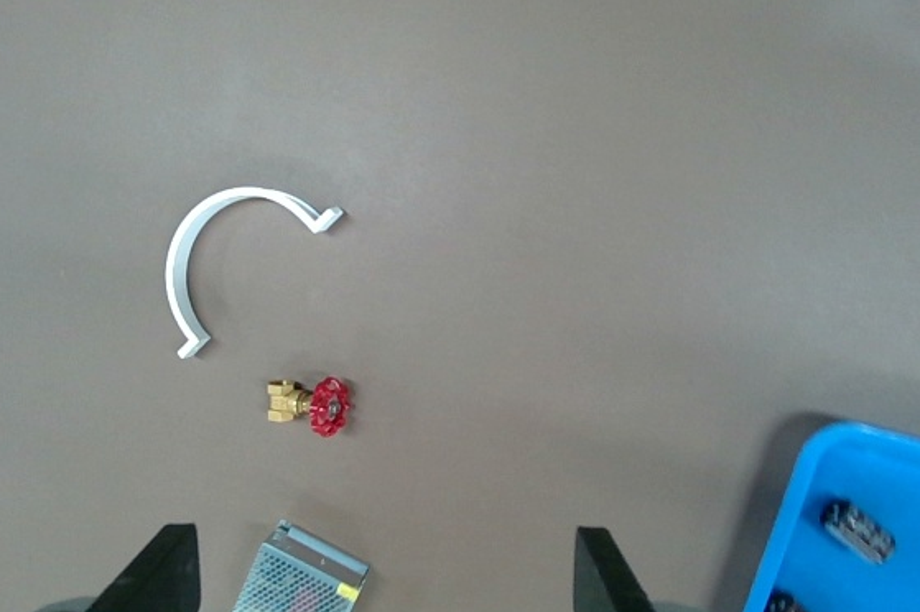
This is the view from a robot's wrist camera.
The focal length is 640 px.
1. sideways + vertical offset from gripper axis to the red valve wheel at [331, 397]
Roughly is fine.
left: 7 cm, down: 4 cm
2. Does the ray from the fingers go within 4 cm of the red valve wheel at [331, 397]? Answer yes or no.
no
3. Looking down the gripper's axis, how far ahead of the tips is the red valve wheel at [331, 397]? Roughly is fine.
38 cm
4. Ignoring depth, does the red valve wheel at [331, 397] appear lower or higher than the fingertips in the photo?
higher
